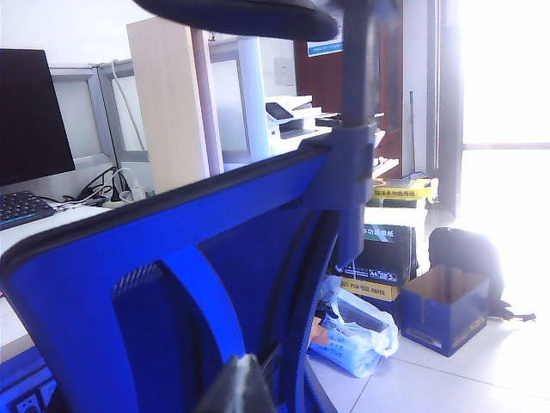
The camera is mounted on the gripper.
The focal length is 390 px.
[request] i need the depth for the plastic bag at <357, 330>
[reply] 1.528 m.
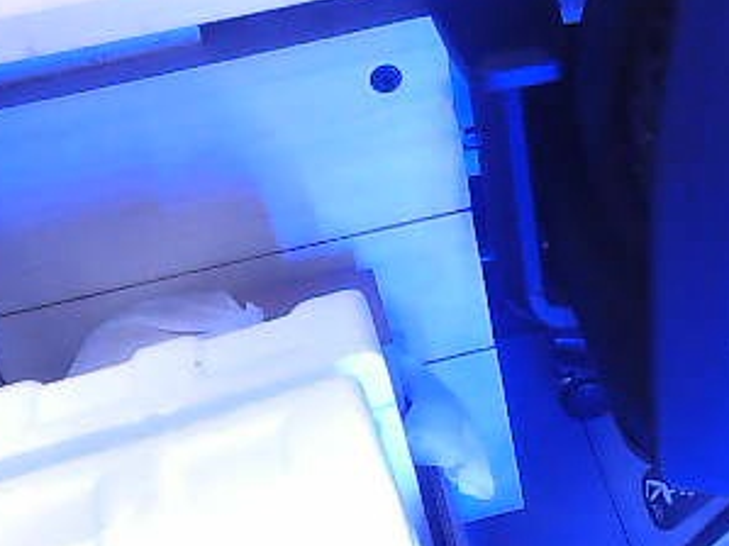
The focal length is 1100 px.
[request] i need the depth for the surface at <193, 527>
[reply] 0.596 m.
